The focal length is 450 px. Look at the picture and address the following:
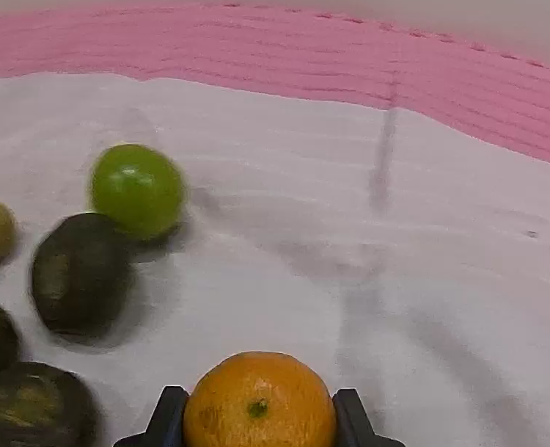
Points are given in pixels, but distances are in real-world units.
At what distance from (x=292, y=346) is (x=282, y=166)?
0.287 ft

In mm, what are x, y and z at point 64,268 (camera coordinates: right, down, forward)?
(-62, 12, 124)

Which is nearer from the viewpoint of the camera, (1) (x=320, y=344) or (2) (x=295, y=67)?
(1) (x=320, y=344)

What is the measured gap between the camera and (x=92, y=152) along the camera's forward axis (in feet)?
0.68

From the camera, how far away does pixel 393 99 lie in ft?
0.81

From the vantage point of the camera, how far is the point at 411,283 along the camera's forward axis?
0.497ft

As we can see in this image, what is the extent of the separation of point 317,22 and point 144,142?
0.630 feet

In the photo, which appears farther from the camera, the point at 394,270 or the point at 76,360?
the point at 394,270

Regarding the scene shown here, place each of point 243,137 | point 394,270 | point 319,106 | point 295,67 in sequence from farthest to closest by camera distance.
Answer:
point 295,67, point 319,106, point 243,137, point 394,270

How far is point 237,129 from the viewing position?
21.9cm

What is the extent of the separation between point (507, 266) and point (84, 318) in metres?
0.15

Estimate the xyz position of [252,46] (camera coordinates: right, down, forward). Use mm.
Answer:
(-14, -121, 293)

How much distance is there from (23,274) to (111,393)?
0.06 m

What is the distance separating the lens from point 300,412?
0.308ft

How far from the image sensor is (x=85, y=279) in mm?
121

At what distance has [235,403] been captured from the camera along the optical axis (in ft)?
0.31

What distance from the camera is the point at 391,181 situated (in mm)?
190

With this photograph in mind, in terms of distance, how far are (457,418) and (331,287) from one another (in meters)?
0.06

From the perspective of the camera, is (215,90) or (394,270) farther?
(215,90)

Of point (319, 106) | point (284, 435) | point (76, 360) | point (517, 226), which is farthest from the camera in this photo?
point (319, 106)

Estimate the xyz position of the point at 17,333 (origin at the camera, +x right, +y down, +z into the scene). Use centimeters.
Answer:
(-8.0, 3.2, 12.2)

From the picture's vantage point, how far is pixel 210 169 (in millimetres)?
194

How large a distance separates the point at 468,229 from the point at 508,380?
2.67 inches
